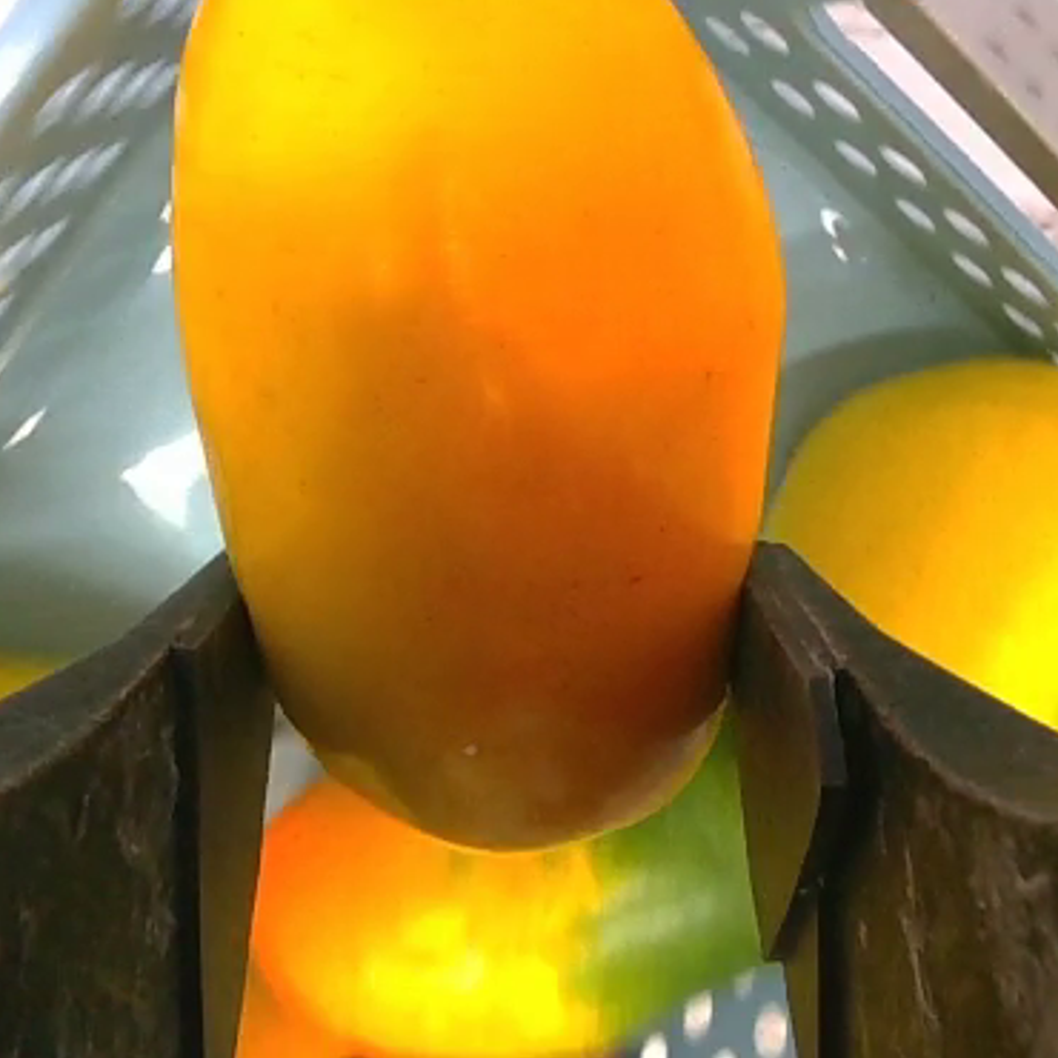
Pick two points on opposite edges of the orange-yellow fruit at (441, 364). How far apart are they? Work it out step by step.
Physical span ≈ 5.6 cm
Opposite edges: (197, 419), (781, 289)
Span in pixels = √((781 − 197)² + (419 − 289)²) = 598 px
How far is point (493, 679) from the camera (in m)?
0.104
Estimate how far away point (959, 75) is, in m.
0.124
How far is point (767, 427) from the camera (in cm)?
11.4
